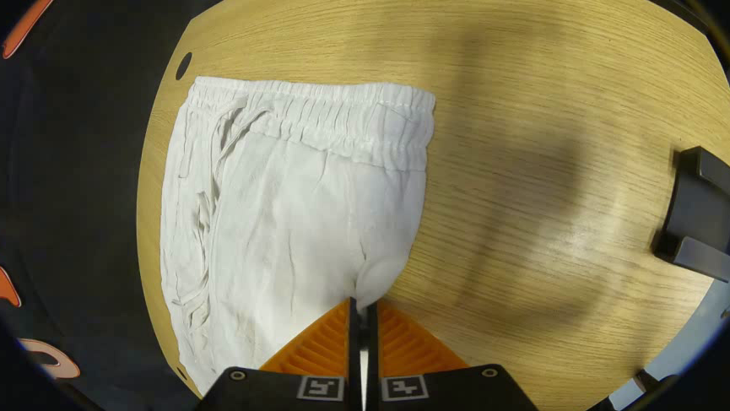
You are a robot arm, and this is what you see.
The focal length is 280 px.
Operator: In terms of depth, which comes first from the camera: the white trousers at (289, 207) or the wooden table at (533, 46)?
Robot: The wooden table sits closer.
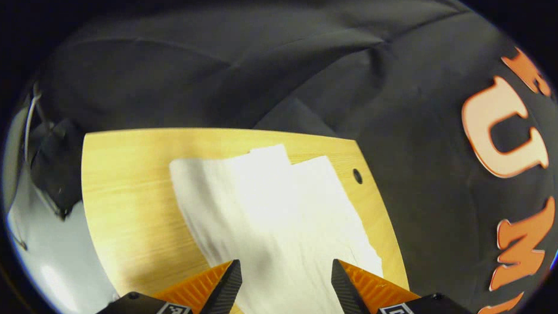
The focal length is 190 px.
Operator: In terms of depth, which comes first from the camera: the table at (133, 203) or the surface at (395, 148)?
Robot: The table at (133, 203) sits closer.
